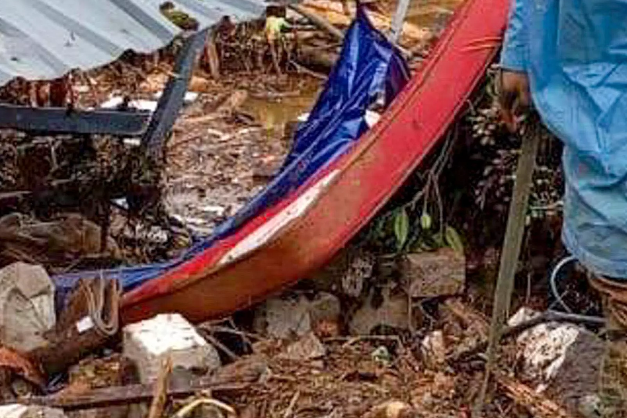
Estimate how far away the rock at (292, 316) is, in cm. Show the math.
Edges: (254, 320), (341, 312)
True span ≈ 34.7 cm
Apparent span = √((341 − 254)² + (320 − 312)²) = 87 px
Focal length ≈ 1620 px
Depth = focal length × true span / apparent span = 1620 × 34.7 / 87 = 646.1 cm
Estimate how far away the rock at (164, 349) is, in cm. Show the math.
Edges: (123, 356), (208, 340)
True span ≈ 30.9 cm
Apparent span = √((208 − 123)² + (356 − 340)²) = 86 px
Depth = focal length × true span / apparent span = 1620 × 30.9 / 86 = 582.1 cm
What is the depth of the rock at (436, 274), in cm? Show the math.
Edges: (399, 274), (466, 274)
True span ≈ 26.5 cm
Apparent span = 466 − 399 = 67 px
Depth = focal length × true span / apparent span = 1620 × 26.5 / 67 = 640.7 cm
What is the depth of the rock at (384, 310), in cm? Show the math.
Edges: (348, 321), (413, 321)
True span ≈ 25.9 cm
Apparent span = 413 − 348 = 65 px
Depth = focal length × true span / apparent span = 1620 × 25.9 / 65 = 645.5 cm
